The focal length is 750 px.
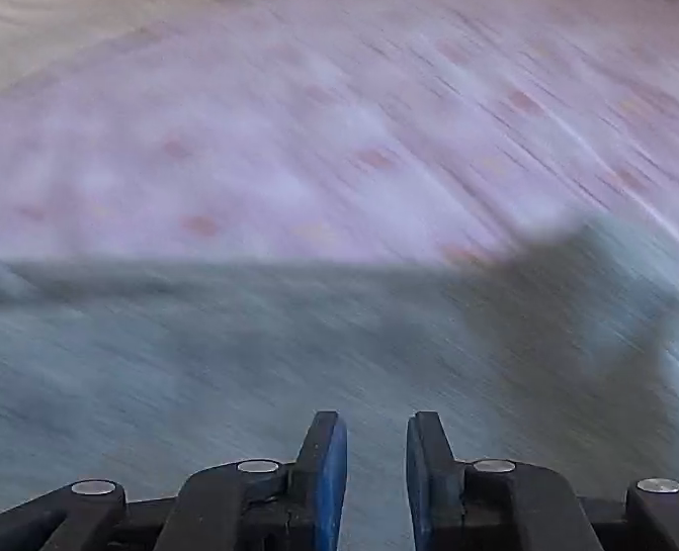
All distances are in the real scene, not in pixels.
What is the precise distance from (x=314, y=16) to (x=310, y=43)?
53mm

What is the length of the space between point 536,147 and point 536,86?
0.204 feet

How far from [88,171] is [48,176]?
27mm

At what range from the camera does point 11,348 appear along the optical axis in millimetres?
240

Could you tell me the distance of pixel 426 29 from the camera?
45.9cm

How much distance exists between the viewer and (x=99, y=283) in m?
0.28

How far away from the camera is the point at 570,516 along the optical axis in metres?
0.08

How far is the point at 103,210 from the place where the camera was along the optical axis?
354 millimetres

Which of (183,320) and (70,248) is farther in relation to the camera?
(70,248)

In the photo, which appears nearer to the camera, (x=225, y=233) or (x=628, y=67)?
(x=225, y=233)

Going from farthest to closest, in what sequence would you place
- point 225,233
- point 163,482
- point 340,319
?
point 225,233
point 340,319
point 163,482

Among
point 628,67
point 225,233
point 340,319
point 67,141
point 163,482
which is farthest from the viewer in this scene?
point 67,141

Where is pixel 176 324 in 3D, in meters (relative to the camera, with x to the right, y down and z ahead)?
(-0.055, 0.016, 0.250)

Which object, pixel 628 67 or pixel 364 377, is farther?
pixel 628 67

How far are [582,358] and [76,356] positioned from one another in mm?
161

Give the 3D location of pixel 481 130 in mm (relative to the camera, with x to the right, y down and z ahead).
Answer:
(67, -69, 349)

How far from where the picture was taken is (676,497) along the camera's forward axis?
83 millimetres

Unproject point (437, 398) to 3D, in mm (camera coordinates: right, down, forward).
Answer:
(28, 36, 214)

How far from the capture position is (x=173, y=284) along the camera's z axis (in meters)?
0.27

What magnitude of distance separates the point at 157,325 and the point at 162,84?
271mm

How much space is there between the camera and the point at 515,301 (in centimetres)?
22.4

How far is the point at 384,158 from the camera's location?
34.5 cm
